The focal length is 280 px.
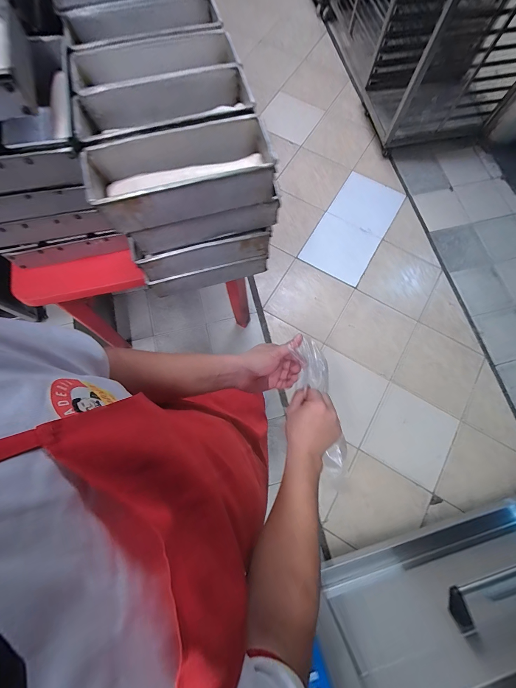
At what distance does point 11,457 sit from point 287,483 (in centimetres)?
34.3

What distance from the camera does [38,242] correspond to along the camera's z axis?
82.5 cm

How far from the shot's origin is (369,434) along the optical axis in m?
1.454

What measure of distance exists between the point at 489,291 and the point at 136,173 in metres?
2.078

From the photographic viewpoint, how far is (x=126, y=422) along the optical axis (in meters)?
0.244

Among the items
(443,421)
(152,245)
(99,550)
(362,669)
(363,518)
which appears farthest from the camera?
(443,421)

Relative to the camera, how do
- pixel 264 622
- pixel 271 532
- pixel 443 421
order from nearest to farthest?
1. pixel 264 622
2. pixel 271 532
3. pixel 443 421

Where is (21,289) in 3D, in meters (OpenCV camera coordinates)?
(-0.722, -0.168, 0.857)

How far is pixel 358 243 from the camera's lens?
1.818 meters

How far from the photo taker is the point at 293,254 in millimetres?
1766

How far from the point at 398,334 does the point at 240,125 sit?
4.646ft

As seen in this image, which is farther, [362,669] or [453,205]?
[453,205]

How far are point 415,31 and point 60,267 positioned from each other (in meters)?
2.664

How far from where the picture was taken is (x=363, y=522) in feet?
4.315

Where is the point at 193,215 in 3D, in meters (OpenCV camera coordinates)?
(-0.140, -0.280, 0.611)

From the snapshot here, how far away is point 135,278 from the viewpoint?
35.34 inches

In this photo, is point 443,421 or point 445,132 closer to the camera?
point 443,421

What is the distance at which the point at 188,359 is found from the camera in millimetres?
467

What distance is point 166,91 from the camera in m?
0.635

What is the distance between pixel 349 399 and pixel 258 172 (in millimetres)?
1289

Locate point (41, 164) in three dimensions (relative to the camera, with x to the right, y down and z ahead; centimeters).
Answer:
(-45.4, -37.7, 58.9)

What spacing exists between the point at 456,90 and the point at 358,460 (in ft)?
7.766
